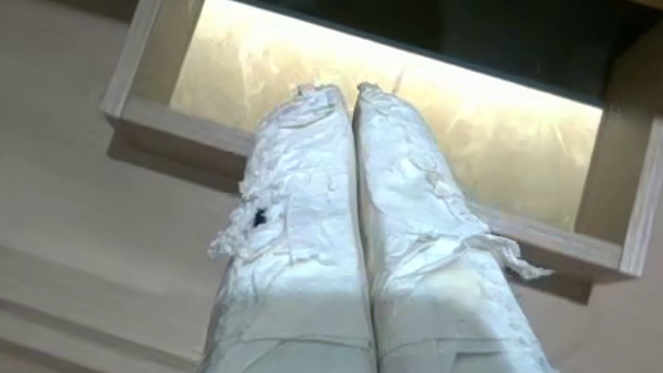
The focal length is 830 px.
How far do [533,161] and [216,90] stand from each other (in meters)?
0.290

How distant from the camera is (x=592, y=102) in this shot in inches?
30.28

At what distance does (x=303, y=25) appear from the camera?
2.532 feet

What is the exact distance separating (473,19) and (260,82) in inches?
8.11

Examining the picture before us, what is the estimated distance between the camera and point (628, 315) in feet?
2.371

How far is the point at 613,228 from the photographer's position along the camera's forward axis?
2.108 feet

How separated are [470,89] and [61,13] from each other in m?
0.376

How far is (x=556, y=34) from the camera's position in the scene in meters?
0.781

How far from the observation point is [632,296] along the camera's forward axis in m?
0.725

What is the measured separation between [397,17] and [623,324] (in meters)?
0.333

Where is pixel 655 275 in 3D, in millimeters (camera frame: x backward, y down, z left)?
(-730, 75, -272)

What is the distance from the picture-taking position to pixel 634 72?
703 millimetres

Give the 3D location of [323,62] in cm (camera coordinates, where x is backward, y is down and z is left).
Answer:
(-76.6, -11.4, 1.0)

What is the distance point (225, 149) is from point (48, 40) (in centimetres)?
23.8

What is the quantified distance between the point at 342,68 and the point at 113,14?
0.212 meters

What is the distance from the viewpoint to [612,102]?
0.738 meters

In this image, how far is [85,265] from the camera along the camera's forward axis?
2.295 ft

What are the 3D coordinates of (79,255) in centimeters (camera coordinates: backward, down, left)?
(-70.0, 5.8, 21.6)
